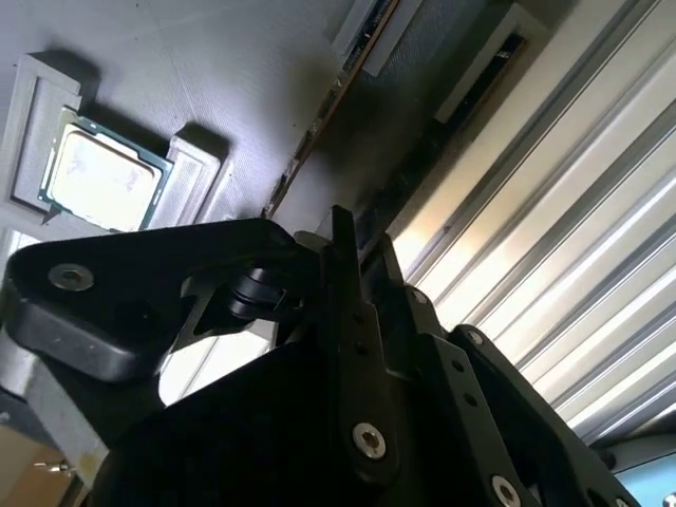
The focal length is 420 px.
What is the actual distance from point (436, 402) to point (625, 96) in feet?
0.46

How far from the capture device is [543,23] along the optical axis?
138 millimetres

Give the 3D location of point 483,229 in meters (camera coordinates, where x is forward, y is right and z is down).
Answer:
(0.176, 0.062, -0.010)

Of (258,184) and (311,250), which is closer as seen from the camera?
(311,250)

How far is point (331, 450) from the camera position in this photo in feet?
0.20

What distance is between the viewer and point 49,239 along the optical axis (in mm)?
165

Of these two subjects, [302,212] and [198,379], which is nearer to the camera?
[302,212]

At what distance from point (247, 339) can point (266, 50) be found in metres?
0.13

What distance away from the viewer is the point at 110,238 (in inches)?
3.27

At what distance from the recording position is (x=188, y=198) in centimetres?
14.9

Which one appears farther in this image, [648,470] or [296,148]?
[648,470]

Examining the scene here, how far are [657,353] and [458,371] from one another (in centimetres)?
19.0

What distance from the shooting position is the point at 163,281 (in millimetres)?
80

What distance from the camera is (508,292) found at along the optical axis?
19.2cm

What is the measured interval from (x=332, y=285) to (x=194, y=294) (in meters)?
0.03

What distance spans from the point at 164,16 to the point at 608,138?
6.40 inches

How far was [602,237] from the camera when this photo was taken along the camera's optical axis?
0.587 ft

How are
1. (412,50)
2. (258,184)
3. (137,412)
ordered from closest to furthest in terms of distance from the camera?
(137,412)
(412,50)
(258,184)

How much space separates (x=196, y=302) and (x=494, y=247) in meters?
0.13

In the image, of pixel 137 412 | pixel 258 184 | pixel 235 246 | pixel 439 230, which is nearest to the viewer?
pixel 137 412

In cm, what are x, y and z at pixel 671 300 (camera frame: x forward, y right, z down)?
(19.6, 15.9, 2.3)

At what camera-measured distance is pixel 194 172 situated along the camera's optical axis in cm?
14.4

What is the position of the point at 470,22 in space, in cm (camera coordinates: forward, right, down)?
(13.0, 4.2, -7.3)
